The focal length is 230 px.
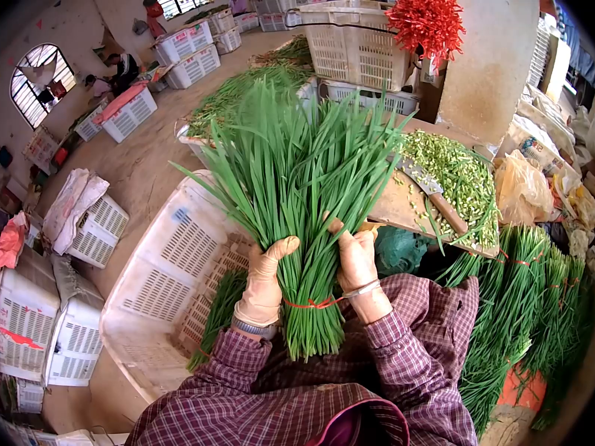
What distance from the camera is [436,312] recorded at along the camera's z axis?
382 mm

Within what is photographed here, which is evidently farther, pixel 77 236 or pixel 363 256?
pixel 77 236

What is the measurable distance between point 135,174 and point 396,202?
1708 mm

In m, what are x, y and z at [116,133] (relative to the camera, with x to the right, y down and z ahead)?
(-1.856, -0.935, 1.676)

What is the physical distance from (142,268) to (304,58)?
4.326 feet

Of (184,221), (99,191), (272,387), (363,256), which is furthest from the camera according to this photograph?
(99,191)

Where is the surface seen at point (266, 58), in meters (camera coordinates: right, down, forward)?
(-0.181, -1.018, 1.141)

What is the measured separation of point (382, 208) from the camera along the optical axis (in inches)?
19.26

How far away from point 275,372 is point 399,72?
1.001 m

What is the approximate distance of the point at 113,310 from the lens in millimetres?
501

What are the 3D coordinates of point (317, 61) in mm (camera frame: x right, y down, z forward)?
(92, -694, 802)

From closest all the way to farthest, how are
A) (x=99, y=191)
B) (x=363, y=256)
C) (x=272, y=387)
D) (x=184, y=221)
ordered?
1. (x=363, y=256)
2. (x=272, y=387)
3. (x=184, y=221)
4. (x=99, y=191)

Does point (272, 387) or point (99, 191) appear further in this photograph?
point (99, 191)

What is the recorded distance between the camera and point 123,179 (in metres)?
1.374

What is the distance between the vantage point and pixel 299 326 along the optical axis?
1.123 ft

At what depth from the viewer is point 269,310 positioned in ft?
1.053

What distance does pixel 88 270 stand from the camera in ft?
3.164

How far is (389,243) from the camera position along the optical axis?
590mm

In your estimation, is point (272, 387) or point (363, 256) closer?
point (363, 256)

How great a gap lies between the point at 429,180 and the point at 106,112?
2724mm

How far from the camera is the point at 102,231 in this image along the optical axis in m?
0.931

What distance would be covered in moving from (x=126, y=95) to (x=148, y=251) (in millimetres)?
2043

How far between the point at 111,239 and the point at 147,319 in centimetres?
68.4
